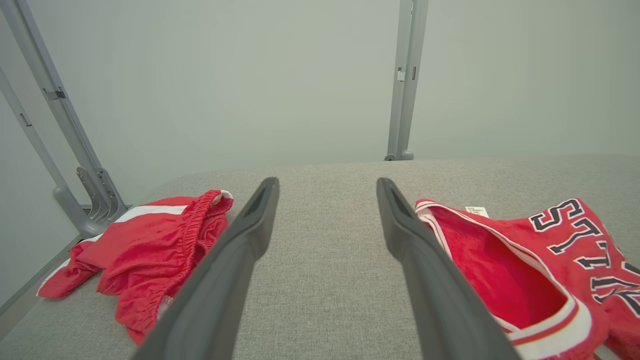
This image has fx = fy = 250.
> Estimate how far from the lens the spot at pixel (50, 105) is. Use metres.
Maybe 0.682 m.
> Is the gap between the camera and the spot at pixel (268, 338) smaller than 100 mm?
Nope.
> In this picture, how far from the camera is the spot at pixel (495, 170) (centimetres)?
Somewhere near 43.0 cm.
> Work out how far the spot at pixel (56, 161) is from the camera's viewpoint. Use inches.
27.3 in.
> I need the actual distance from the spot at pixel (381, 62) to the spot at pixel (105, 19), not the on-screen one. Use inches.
It comes to 28.5 in.
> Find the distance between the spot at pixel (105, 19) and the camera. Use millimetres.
Roughly 597 mm.
